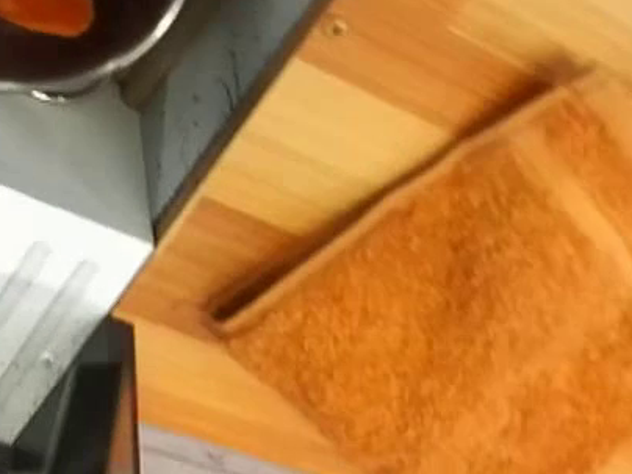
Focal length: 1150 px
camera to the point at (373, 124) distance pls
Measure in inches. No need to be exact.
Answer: 15 in
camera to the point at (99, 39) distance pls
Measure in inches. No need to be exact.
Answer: 15 in
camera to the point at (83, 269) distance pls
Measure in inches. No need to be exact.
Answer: 15 in
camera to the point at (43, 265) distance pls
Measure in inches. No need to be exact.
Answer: 15 in
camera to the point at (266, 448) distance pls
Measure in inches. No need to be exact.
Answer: 18 in
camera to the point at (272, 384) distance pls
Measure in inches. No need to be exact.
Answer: 16 in
